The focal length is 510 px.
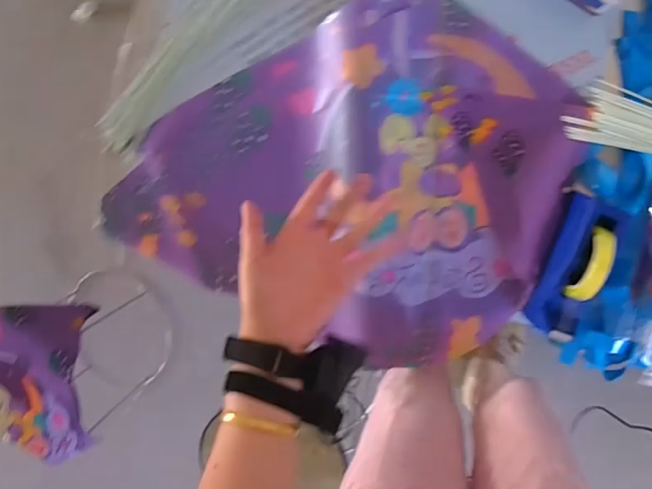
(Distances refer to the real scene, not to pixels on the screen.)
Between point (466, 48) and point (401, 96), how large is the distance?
120 mm

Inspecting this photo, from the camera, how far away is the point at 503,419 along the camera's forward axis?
0.622 metres

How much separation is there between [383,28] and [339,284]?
384 mm

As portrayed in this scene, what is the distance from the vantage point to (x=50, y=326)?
0.948 metres

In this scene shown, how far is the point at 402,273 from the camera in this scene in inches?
28.15

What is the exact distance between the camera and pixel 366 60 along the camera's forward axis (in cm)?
65.3

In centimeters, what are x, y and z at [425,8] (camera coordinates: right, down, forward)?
(12.1, -33.7, 65.0)

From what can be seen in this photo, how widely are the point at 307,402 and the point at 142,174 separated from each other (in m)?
0.518

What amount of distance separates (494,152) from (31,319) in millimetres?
954

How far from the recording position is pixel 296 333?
0.410 metres

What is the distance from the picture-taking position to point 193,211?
77.4 cm

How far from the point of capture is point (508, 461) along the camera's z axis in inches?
22.38

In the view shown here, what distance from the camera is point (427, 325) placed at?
29.20 inches

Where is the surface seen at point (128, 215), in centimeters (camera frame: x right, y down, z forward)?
(-33.1, -5.6, 79.8)

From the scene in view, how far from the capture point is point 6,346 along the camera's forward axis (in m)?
0.940

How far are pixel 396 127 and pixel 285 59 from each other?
197 millimetres

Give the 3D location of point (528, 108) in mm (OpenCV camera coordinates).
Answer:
(274, -201, 655)

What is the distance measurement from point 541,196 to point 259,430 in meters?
0.496
